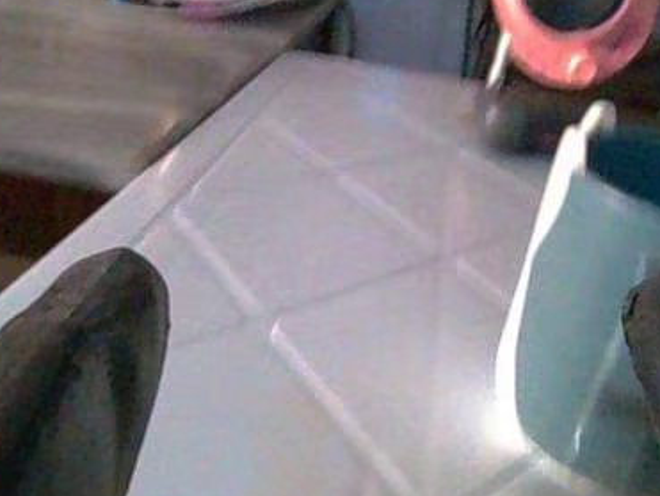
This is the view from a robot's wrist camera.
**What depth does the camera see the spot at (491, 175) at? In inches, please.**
16.9 inches.

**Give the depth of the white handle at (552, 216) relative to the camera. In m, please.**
0.195 metres.

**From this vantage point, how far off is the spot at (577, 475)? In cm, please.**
20.7 centimetres.

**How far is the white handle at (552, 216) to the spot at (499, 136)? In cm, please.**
26.9 centimetres.

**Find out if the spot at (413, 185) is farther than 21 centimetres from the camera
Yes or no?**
Yes.

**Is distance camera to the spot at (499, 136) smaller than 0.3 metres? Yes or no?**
No.

